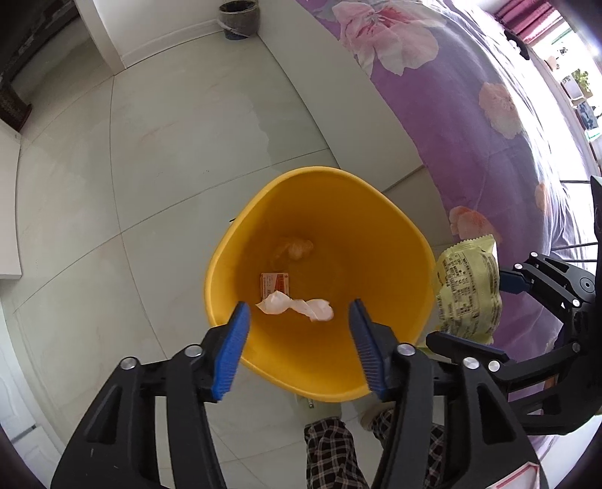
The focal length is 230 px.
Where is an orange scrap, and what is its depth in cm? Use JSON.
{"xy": [295, 248], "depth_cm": 40.5}
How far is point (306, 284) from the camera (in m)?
0.422
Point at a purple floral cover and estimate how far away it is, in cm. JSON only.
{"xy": [470, 112], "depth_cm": 18.4}
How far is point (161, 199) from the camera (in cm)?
54.7
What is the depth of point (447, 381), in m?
0.060
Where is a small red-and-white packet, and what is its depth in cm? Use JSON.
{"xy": [274, 283], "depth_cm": 40.9}
